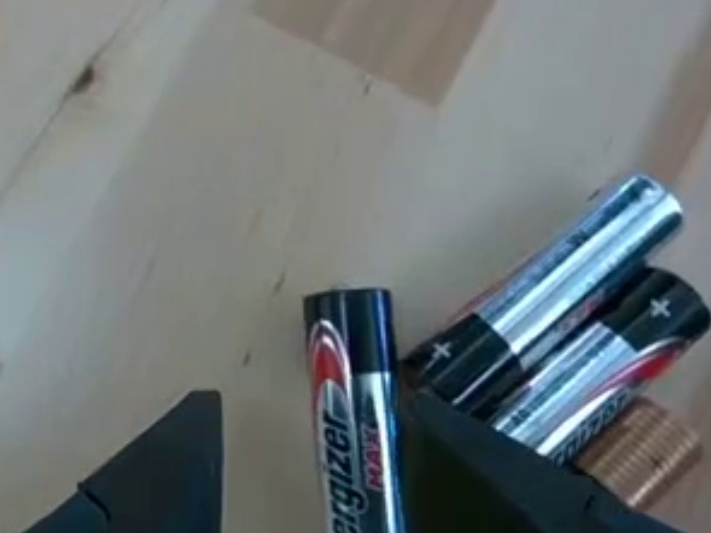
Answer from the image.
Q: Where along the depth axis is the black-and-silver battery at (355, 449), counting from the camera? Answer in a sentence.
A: Looking through the camera, the black-and-silver battery at (355, 449) is about 116 millimetres away.
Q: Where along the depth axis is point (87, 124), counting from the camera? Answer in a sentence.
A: Looking through the camera, point (87, 124) is about 129 millimetres away.
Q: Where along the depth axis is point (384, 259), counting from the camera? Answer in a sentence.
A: Looking through the camera, point (384, 259) is about 135 millimetres away.
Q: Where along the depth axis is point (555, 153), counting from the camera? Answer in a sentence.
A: Looking through the camera, point (555, 153) is about 144 millimetres away.
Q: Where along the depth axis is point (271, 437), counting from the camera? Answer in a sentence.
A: Looking through the camera, point (271, 437) is about 128 millimetres away.
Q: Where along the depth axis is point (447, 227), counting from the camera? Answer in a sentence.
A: Looking through the camera, point (447, 227) is about 138 millimetres away.
